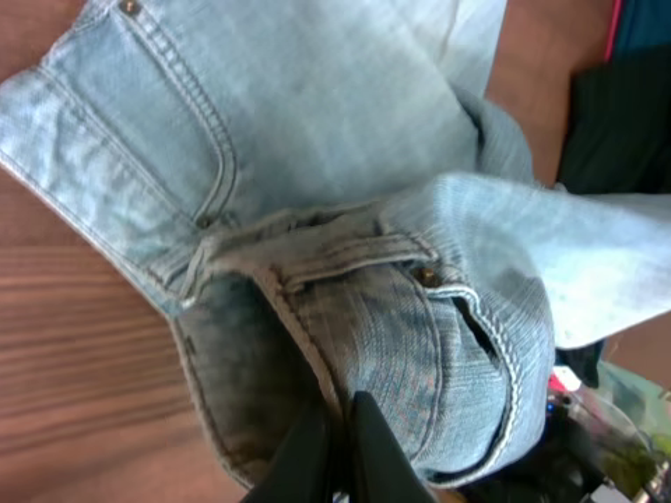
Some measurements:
<question>Find the distance between the surface at (590, 134) and the camera. I need it in cm. No need to be exact.</question>
<answer>57 centimeters</answer>
<question>Find the distance between the surface at (134, 322) and the camera. I need it in cm. No need to be exact.</question>
<answer>27 centimeters</answer>
<question>Find the distance between the surface at (126, 204) and the camera. I need it in cm. No need to be exact.</question>
<answer>24 centimeters</answer>
<question>Find the distance between the surface at (227, 183) and the camera. I need it in cm. No need to be exact.</question>
<answer>27 centimeters</answer>
<question>Find the distance between the surface at (13, 116) and the camera. I need it in cm. No need to be exact.</question>
<answer>21 centimeters</answer>
<question>Find the distance between the surface at (659, 50) and the camera. I need it in cm. No need to be exact.</question>
<answer>58 centimeters</answer>
<question>For this image, determine the depth of the surface at (399, 73). I need it in cm. No need to be exact.</question>
<answer>33 centimeters</answer>
